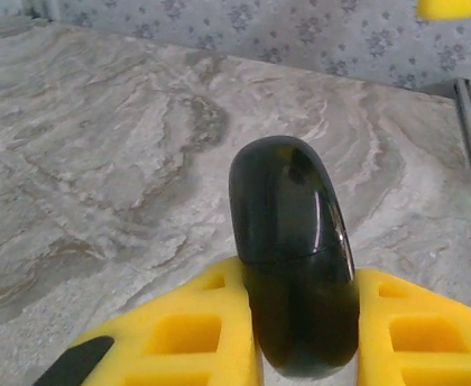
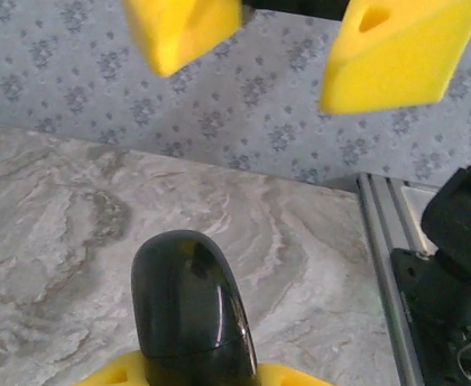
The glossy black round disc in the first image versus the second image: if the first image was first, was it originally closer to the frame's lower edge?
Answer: no
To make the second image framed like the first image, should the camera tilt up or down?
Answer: down
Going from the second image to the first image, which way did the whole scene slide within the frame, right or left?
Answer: right
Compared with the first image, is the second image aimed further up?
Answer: yes
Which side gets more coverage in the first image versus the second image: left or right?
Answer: left
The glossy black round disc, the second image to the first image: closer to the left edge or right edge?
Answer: right edge
